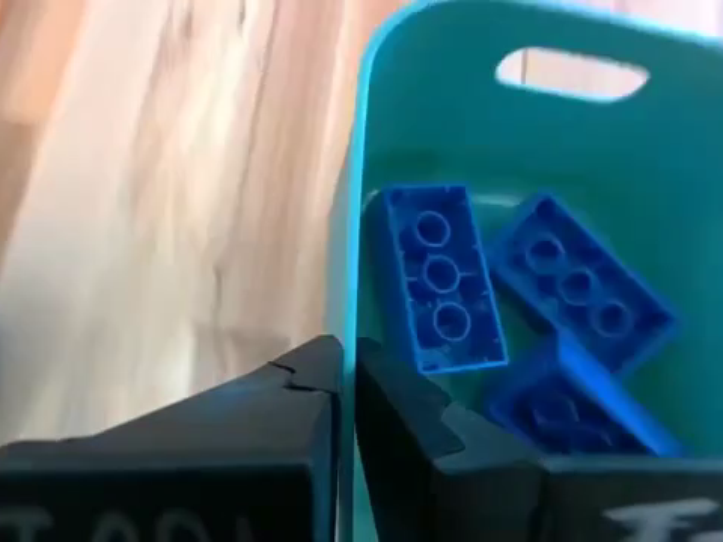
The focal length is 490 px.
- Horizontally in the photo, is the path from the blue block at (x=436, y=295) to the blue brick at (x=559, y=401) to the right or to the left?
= right
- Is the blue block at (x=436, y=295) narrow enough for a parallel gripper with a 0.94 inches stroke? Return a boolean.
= False
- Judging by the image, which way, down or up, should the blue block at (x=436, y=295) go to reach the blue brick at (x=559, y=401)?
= down
